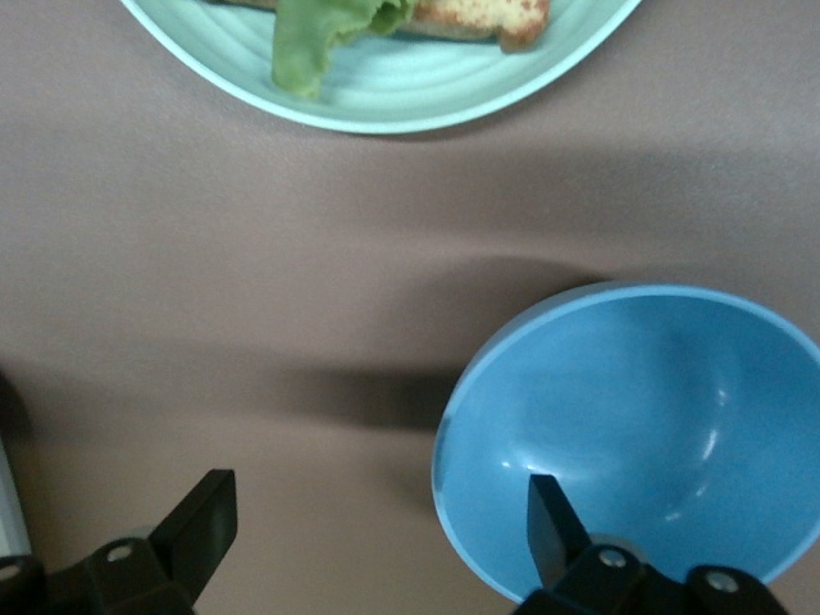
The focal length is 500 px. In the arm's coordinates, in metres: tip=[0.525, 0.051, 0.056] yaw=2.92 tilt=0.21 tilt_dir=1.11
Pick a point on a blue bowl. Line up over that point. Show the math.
Blue bowl: at (664, 400)
Where the gripper would land: (398, 410)
Error right in the picture ≈ 0.114 m
Error up in the picture ≈ 0.008 m
Picture right, in the arm's axes = (cos(yaw), sin(yaw)) = (cos(2.92), sin(2.92)) = (-0.976, 0.220)
Picture up, in the arm's axes = (-sin(yaw), cos(yaw)) = (-0.220, -0.976)
Move = error right × picture right + error up × picture up = 0.114 × (-0.976, 0.220) + 0.008 × (-0.220, -0.976) = (-0.113, 0.017) m
Goal = tip + move = (0.525, 0.051) + (-0.113, 0.017) = (0.412, 0.068) m
Length of the move = √((-0.113)² + 0.017²) = 0.114 m
Already lined up (within 0.02 m)? 0.114 ≥ 0.02, so no
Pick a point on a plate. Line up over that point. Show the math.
Plate: at (402, 82)
Where the gripper would land: (398, 410)
Error right in the picture ≈ 0.007 m
Error up in the picture ≈ 0.134 m
Picture right, in the arm's axes = (cos(yaw), sin(yaw)) = (cos(2.92), sin(2.92)) = (-0.976, 0.220)
Picture up, in the arm's axes = (-sin(yaw), cos(yaw)) = (-0.220, -0.976)
Move = error right × picture right + error up × picture up = 0.007 × (-0.976, 0.220) + 0.134 × (-0.220, -0.976) = (-0.036, -0.129) m
Goal = tip + move = (0.525, 0.051) + (-0.036, -0.129) = (0.489, -0.078) m
Length of the move = √((-0.036)² + (-0.129)²) = 0.134 m
Already lined up (within 0.02 m)? 0.134 ≥ 0.02, so no
